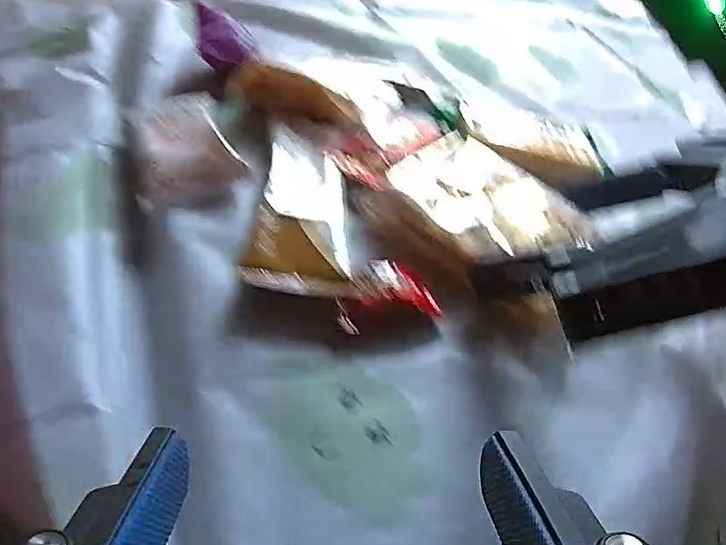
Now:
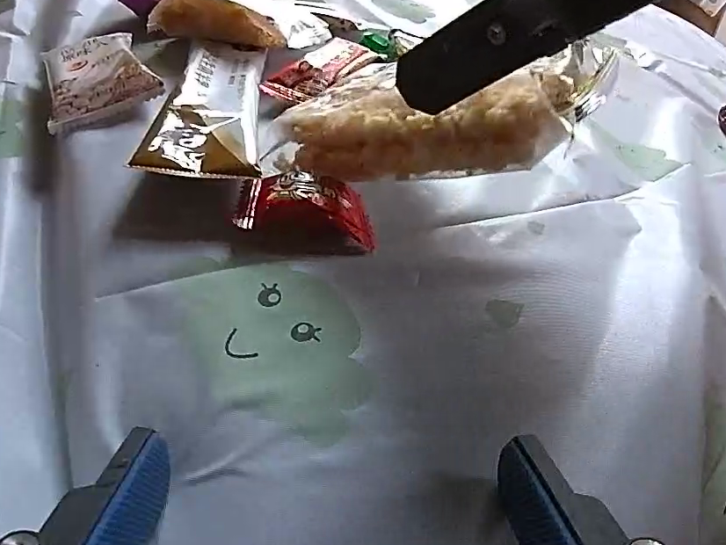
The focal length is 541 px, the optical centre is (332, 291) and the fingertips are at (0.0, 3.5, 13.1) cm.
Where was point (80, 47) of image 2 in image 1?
[165, 111]
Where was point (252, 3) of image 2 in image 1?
[329, 74]
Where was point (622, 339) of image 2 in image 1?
[636, 435]
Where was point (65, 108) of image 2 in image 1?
[159, 186]
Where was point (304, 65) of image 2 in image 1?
[377, 144]
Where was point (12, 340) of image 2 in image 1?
[131, 428]
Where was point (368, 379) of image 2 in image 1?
[425, 476]
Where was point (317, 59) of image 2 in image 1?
[390, 136]
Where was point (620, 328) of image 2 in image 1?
[637, 424]
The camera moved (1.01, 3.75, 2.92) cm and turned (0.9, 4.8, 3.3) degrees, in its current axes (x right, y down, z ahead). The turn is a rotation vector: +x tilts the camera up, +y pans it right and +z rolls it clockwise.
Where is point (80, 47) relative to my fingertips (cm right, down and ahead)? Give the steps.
Same point in image 1: (165, 111)
Lens distortion: too large to triangulate
Depth by eye ~ 22.7 cm
Right of the camera ~ -12.5 cm
Down from the camera ~ -12.1 cm
From the fingertips = (right, down, depth) - fingertips = (-12.5, -12.1, 22.7) - (0.0, 3.5, 13.1) = (-12.5, -15.6, 9.6) cm
Between the fingers? no
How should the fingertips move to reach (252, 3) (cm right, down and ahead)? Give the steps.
Same point in image 1: (329, 74)
Lens distortion: too large to triangulate
Depth by eye ~ 25.1 cm
Right of the camera ~ -4.2 cm
Down from the camera ~ -15.0 cm
From the fingertips = (right, down, depth) - fingertips = (-4.2, -15.0, 25.1) - (0.0, 3.5, 13.1) = (-4.2, -18.5, 12.0) cm
Between the fingers? no
